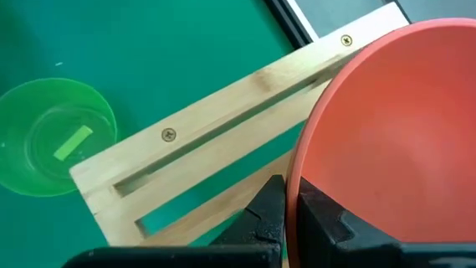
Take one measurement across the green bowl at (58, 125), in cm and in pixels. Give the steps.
Physical size ~ 12.9 cm
Edge pixels: (58, 78), (58, 194)
Apparent size = 194 - 78 = 116 px
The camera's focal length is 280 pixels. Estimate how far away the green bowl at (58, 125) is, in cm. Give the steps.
Depth = focal length * physical size / apparent size = 280 * 12.9 / 116 = 31.1 cm
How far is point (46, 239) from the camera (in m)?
0.287
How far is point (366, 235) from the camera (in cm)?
6.3
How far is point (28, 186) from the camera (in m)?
0.291
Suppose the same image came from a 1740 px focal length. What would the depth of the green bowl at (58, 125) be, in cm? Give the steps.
Depth = focal length * physical size / apparent size = 1740 * 12.9 / 116 = 193.5 cm
